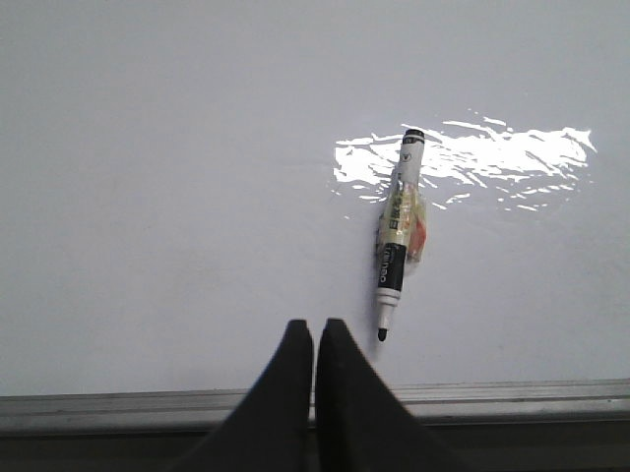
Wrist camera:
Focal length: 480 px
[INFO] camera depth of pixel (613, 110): 14.1 inches.
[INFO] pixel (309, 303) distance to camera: 12.0 inches.
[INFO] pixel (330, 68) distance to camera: 14.6 inches.
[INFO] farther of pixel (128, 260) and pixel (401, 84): Pixel (401, 84).
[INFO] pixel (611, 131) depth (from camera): 13.9 inches.
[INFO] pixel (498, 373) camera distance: 11.4 inches.
